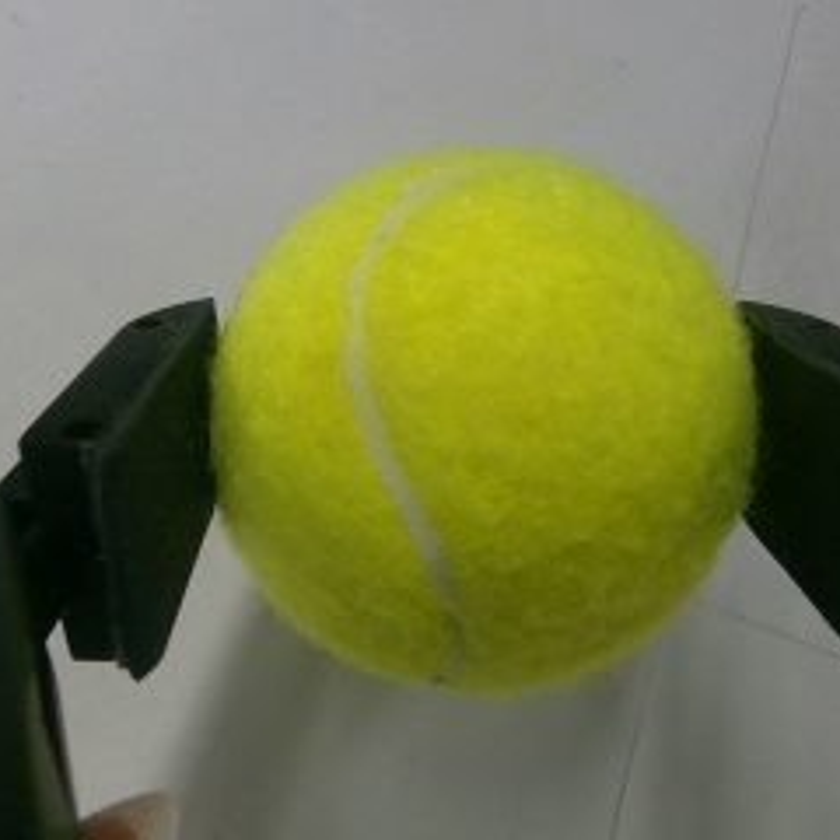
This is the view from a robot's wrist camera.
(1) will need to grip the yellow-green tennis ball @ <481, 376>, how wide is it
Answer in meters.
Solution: 0.065 m
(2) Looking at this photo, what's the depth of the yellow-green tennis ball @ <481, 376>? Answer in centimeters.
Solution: I'd estimate 7.8 cm.
